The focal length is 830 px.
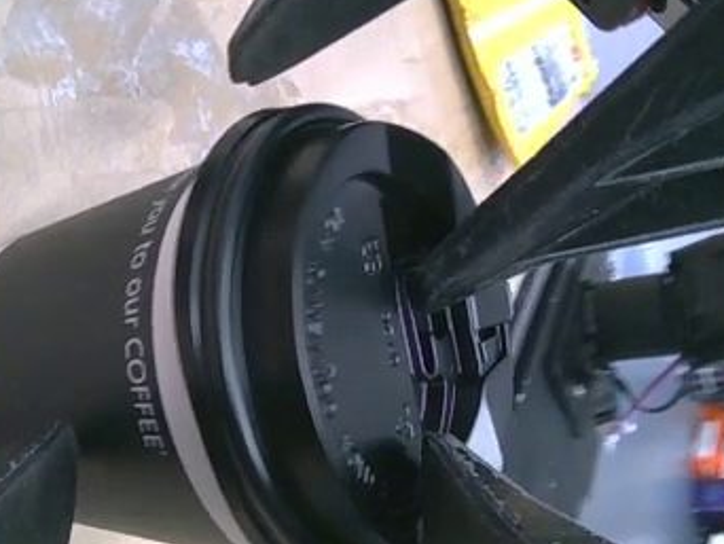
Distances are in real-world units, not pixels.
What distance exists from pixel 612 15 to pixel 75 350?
13.9 centimetres

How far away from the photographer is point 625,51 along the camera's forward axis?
0.818 meters

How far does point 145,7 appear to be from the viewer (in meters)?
0.285

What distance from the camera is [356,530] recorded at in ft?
0.415

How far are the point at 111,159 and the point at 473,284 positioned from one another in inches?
5.85

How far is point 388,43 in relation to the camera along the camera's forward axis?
45.3 centimetres

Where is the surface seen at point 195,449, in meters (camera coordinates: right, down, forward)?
(-0.025, 0.027, 0.122)

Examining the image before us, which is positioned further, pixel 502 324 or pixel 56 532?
pixel 502 324

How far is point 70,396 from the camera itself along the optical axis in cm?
13.8

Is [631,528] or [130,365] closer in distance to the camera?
[130,365]

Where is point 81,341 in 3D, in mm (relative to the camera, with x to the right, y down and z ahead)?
(-48, 12, 137)

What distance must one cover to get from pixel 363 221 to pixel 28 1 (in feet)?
0.509

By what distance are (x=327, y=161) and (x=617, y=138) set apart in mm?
48

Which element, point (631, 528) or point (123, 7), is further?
point (631, 528)

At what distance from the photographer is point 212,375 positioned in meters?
0.118

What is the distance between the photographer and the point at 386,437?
13.9cm

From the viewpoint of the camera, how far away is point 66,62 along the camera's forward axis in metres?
0.248
